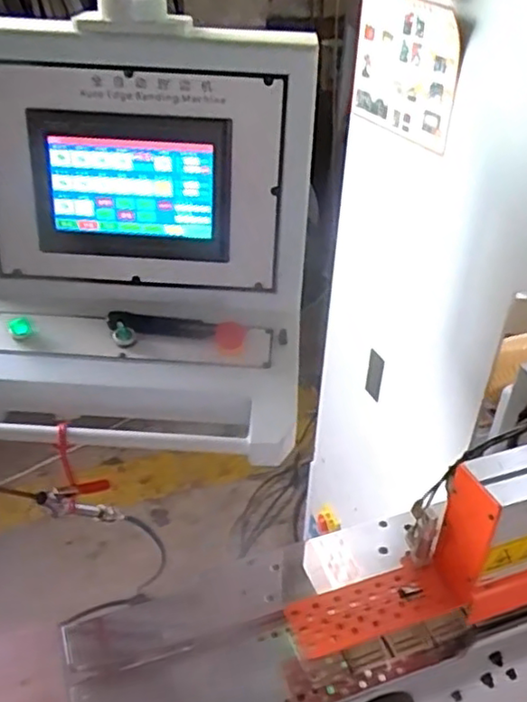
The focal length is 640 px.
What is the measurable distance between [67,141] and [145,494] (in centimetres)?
170.4

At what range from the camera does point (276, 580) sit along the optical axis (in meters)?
0.911

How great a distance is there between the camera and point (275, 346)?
0.898m

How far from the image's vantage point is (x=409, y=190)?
1.275 m

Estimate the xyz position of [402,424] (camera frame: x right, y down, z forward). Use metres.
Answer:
(0.351, 0.185, 1.621)

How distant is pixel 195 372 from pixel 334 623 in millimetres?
372

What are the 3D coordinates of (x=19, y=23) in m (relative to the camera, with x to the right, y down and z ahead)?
(-0.331, -0.444, 0.900)

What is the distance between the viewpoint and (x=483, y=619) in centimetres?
85.1

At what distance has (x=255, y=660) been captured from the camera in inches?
32.74

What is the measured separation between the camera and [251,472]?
2.416 m

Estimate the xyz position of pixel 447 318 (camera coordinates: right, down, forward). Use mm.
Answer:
(423, -74, 1494)

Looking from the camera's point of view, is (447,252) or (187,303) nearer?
(187,303)

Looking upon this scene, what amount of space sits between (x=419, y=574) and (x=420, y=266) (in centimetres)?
77.1

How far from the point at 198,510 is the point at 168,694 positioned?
1.445 m

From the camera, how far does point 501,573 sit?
31.76 inches

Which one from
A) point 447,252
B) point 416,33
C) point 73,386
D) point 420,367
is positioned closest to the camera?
point 73,386

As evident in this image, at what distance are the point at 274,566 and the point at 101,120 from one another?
667 millimetres

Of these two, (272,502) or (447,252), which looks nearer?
(447,252)

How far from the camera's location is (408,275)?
1455 mm

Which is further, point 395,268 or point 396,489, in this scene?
point 396,489

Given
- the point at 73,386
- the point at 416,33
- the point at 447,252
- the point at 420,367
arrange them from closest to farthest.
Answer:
the point at 73,386 < the point at 416,33 < the point at 447,252 < the point at 420,367

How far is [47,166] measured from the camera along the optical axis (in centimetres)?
91.0

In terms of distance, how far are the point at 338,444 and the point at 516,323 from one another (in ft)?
1.764
